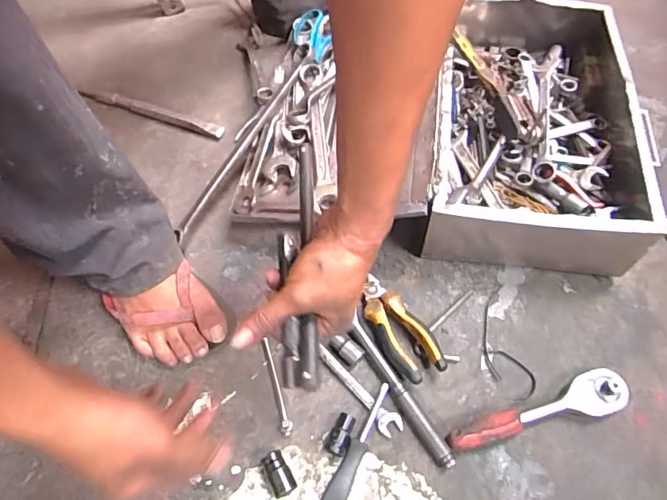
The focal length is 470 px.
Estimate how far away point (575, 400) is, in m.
0.489
